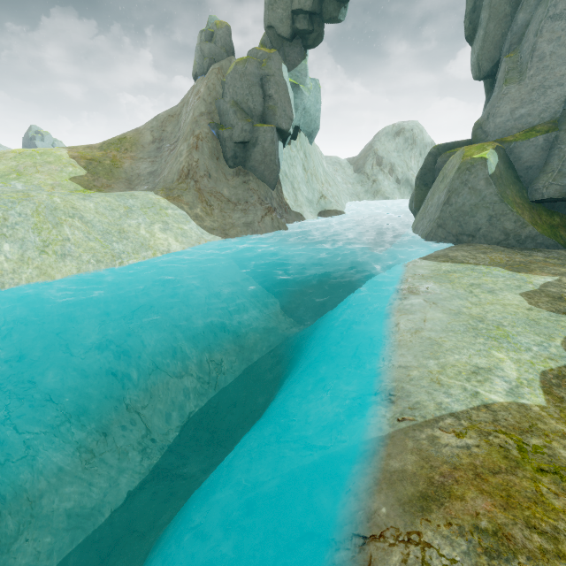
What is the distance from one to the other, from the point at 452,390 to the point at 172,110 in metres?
36.6

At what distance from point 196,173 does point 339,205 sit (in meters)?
17.4

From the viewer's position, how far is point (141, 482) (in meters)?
10.2

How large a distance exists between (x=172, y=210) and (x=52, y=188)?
30.6 feet

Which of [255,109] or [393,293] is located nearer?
[393,293]

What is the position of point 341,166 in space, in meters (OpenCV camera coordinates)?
(10.79, -21.33, 51.91)

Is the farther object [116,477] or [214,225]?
[214,225]

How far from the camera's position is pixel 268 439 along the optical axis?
649 centimetres

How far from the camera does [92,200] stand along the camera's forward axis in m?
17.2

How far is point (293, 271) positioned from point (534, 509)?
2058 cm

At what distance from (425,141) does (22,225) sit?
60.0 metres

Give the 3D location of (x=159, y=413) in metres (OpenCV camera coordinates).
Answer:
(-5.44, 5.75, 12.48)

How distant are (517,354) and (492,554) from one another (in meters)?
5.12

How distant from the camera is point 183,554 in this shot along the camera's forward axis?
4914mm

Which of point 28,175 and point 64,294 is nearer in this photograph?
point 64,294

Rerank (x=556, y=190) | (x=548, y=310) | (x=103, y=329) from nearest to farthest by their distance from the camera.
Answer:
(x=548, y=310) → (x=103, y=329) → (x=556, y=190)

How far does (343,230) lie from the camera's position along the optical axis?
97.7ft

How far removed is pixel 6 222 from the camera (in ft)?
44.1

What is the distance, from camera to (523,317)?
27.7ft

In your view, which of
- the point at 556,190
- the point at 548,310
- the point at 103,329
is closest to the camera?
the point at 548,310

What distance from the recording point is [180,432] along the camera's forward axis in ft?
41.6

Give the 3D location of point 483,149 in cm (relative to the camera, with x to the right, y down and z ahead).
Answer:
(1200, -803, 1695)

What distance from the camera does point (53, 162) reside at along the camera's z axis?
2347 cm
